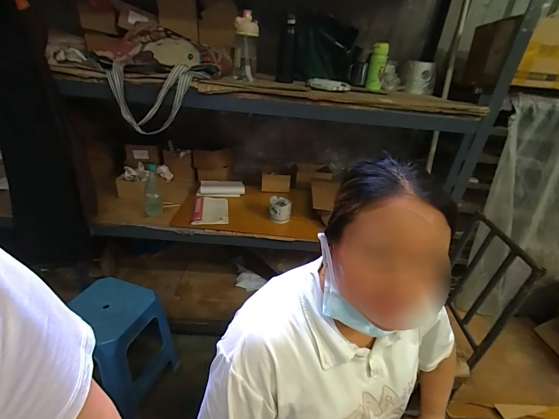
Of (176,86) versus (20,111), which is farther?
(20,111)

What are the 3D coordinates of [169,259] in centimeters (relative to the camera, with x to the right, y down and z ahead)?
(-59.1, 27.0, 160.6)

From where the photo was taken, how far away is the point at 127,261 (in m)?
1.568

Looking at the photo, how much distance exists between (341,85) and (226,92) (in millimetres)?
409

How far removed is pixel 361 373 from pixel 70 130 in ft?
3.659

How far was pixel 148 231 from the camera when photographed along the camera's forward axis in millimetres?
1137

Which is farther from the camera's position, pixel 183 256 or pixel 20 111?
pixel 183 256

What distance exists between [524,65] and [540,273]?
764 millimetres

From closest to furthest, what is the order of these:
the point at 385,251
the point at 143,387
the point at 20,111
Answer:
the point at 385,251 < the point at 20,111 < the point at 143,387

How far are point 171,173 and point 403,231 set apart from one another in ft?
4.189

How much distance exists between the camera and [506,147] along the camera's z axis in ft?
4.113

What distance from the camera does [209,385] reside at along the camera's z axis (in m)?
0.486

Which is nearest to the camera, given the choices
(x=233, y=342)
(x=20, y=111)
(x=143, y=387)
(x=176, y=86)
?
(x=233, y=342)

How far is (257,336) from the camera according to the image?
43.9 centimetres

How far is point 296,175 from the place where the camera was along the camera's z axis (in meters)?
1.471

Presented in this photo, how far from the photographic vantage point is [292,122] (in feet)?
4.563

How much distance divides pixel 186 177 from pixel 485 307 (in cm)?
162.3

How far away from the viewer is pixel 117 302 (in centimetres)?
108.0

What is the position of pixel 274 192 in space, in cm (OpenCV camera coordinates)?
(-2.5, -8.4, 143.0)

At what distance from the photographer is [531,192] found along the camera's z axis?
131.3 centimetres

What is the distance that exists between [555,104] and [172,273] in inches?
73.67

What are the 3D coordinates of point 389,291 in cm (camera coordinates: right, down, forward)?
(14.1, 10.5, 38.3)

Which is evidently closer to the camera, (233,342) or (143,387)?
(233,342)
